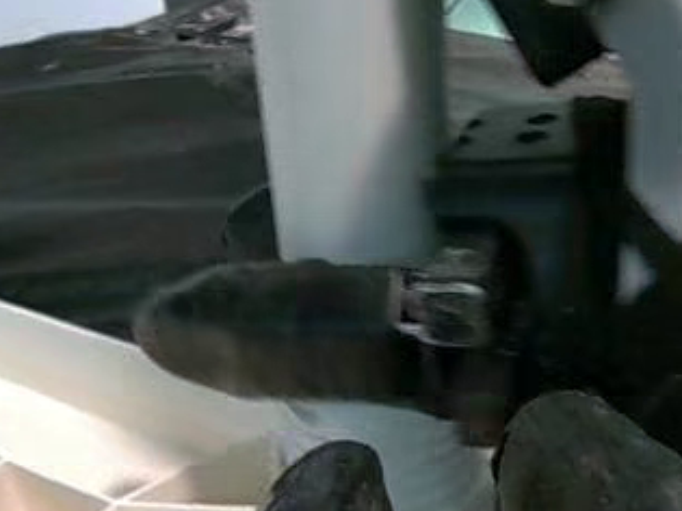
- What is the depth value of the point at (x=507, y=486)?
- 9 centimetres
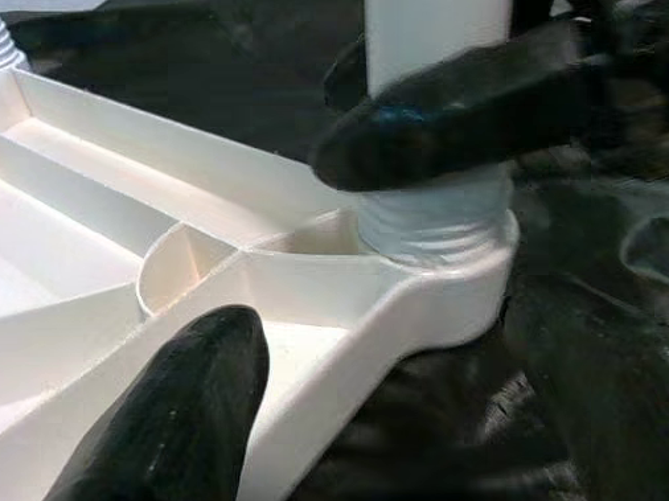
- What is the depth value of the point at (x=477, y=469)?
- 12 centimetres
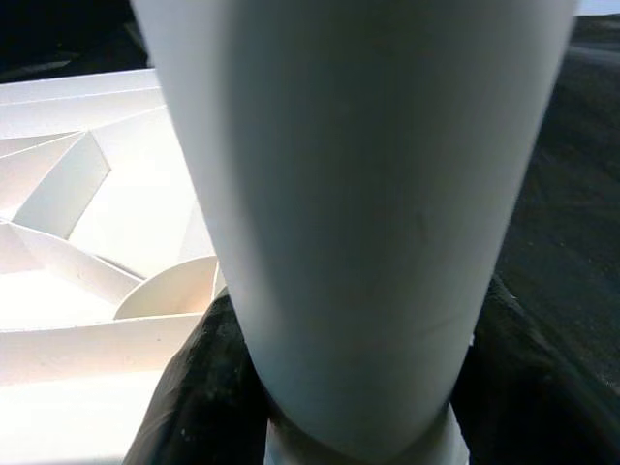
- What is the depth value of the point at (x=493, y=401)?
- 6 centimetres
